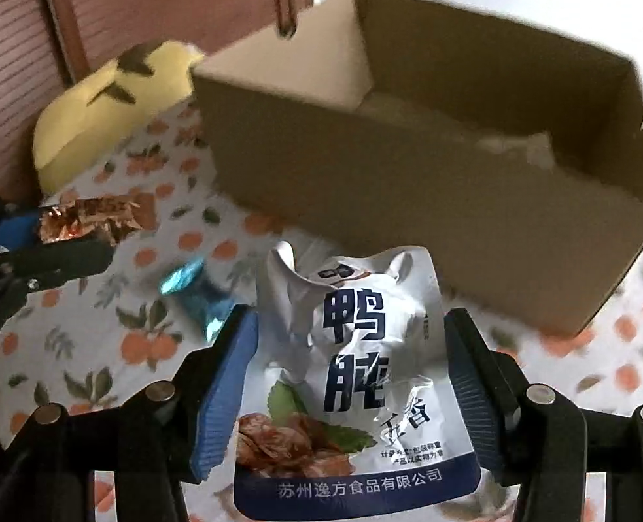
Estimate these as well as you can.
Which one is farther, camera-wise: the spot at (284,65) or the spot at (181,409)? spot at (284,65)
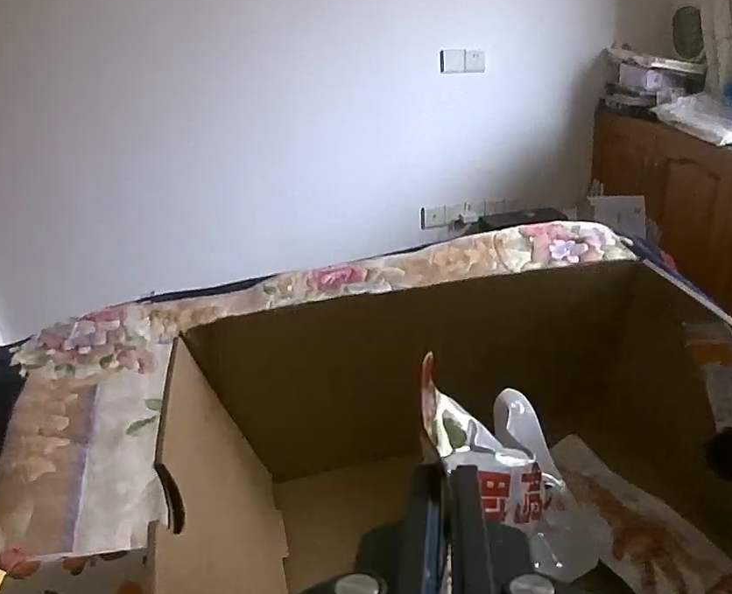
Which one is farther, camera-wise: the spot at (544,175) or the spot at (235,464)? spot at (544,175)
